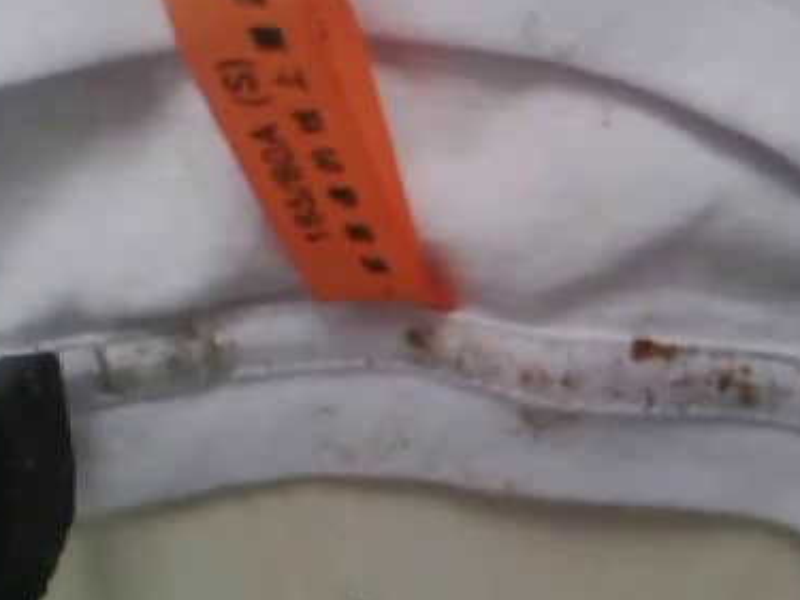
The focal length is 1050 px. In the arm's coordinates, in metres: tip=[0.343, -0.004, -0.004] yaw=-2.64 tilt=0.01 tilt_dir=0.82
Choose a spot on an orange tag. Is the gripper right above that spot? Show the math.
Orange tag: at (301, 114)
Where the gripper would land: (492, 380)
Offset right in the picture ≈ -0.020 m
Offset up in the picture ≈ 0.037 m
Picture right, in the arm's axes = (cos(yaw), sin(yaw)) = (cos(-2.64), sin(-2.64)) = (-0.877, -0.481)
Picture up, in the arm's axes = (-sin(yaw), cos(yaw)) = (0.481, -0.877)
Move = offset right × picture right + offset up × picture up = -0.020 × (-0.877, -0.481) + 0.037 × (0.481, -0.877) = (0.035, -0.023) m
Target = tip + move = (0.343, -0.004) + (0.035, -0.023) = (0.378, -0.027) m
Length of the move = √(0.035² + (-0.023)²) = 0.042 m
Lined up (within 0.02 m)? 0.042 ≥ 0.02, so no
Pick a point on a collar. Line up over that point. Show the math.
Collar: at (696, 413)
Where the gripper would land: (492, 380)
Offset right in the picture ≈ 0.026 m
Offset up in the picture ≈ -0.005 m
Picture right, in the arm's axes = (cos(yaw), sin(yaw)) = (cos(-2.64), sin(-2.64)) = (-0.877, -0.481)
Picture up, in the arm's axes = (-sin(yaw), cos(yaw)) = (0.481, -0.877)
Move = offset right × picture right + offset up × picture up = 0.026 × (-0.877, -0.481) + (-0.005) × (0.481, -0.877) = (-0.025, -0.008) m
Target = tip + move = (0.343, -0.004) + (-0.025, -0.008) = (0.318, -0.012) m
Length of the move = √((-0.025)² + (-0.008)²) = 0.026 m
Lined up before moving (within 0.02 m)? 0.026 ≥ 0.02, so no
